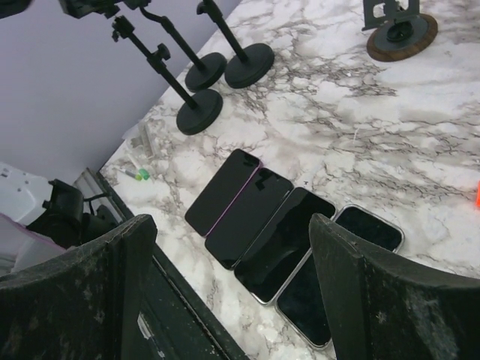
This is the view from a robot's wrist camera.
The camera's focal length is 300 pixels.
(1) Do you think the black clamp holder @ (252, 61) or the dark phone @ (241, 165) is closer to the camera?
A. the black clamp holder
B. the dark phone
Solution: B
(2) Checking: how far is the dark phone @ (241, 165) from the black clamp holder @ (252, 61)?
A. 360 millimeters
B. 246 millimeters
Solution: B
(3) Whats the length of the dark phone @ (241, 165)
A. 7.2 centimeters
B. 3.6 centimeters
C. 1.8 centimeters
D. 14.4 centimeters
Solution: D
